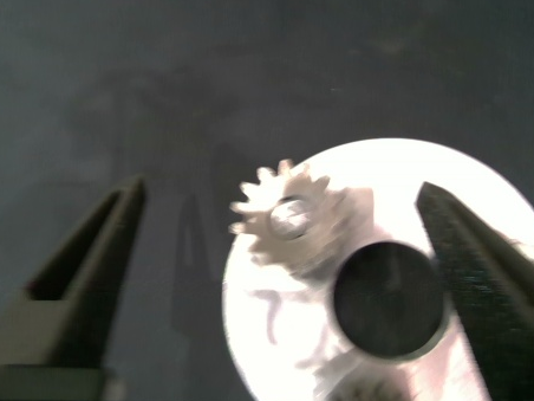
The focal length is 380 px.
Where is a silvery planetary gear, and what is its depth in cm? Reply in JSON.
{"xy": [294, 213], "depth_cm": 13.2}
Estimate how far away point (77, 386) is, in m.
0.063
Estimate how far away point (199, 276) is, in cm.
17.4
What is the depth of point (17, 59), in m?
0.186
